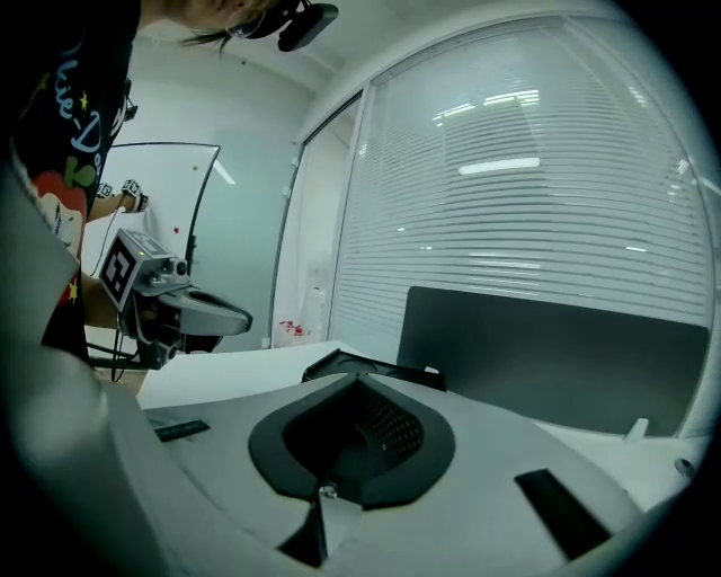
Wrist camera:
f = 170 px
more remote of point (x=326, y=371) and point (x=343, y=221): Point (x=343, y=221)
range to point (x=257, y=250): 50.6 in
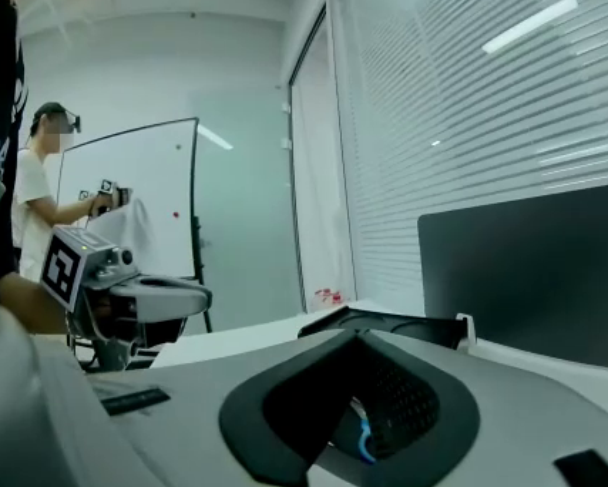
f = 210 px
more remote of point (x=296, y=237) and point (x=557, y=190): Point (x=296, y=237)
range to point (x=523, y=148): 8.7 in
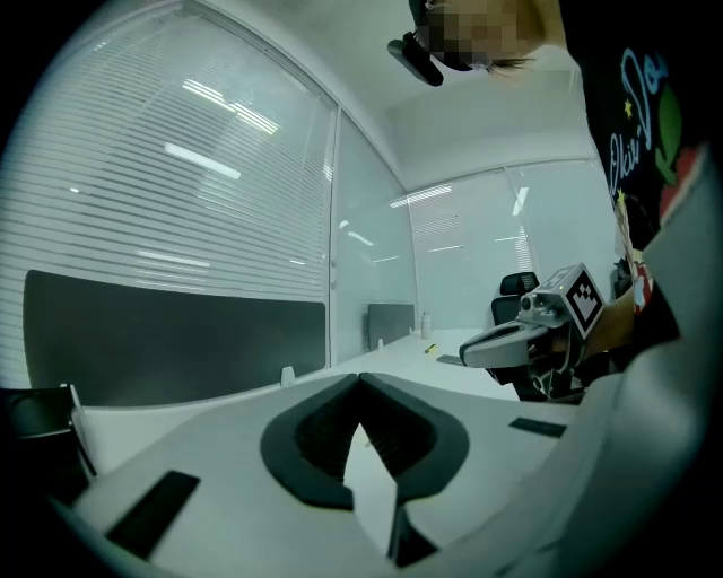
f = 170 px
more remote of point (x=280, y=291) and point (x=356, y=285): Point (x=356, y=285)
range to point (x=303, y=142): 23.9 in
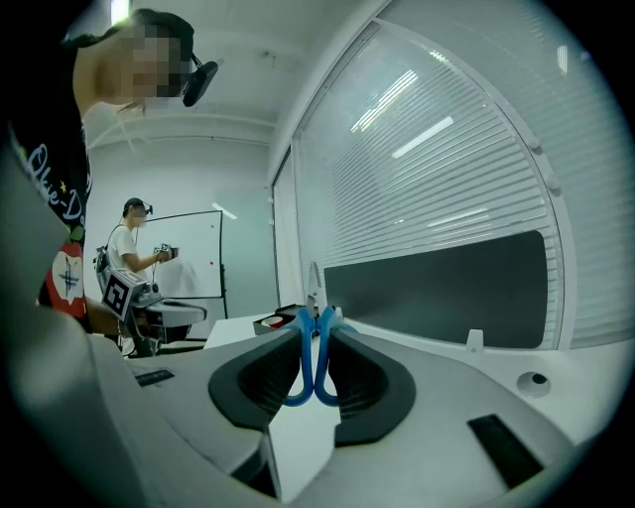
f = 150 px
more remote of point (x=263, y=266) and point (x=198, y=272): Point (x=263, y=266)
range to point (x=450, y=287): 11.0 in
